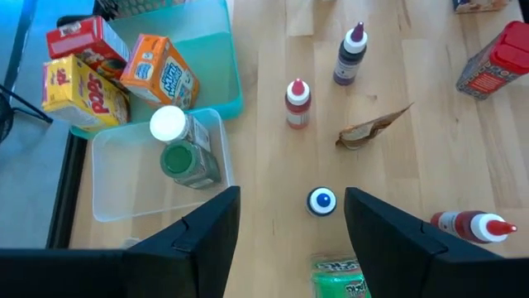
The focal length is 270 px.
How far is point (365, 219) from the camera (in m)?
0.086
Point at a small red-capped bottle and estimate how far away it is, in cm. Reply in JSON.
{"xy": [298, 90], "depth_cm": 31.9}
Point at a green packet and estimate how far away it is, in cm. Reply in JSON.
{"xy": [339, 281], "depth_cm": 24.5}
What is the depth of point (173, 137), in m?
0.313
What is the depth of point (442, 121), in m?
0.394
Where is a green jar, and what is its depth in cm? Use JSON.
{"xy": [188, 164], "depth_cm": 30.4}
